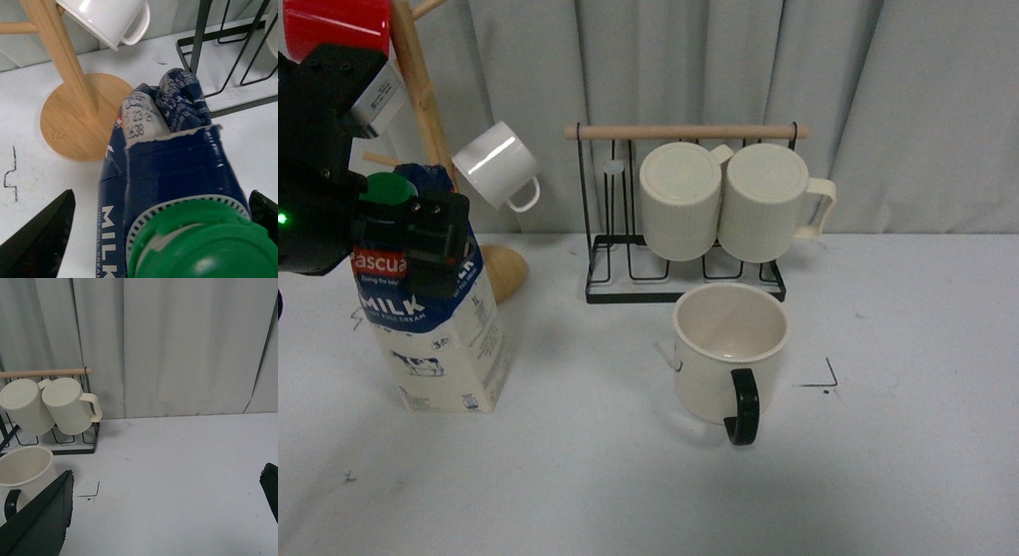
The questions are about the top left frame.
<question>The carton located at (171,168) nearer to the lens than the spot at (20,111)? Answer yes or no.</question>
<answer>Yes.</answer>
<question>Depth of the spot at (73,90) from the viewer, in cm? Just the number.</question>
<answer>23.4</answer>
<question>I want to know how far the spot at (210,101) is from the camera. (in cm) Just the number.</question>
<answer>29.9</answer>
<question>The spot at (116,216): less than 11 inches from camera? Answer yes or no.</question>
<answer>Yes.</answer>
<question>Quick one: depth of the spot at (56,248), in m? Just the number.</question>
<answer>0.081</answer>
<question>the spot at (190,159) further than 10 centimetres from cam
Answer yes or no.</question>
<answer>No.</answer>
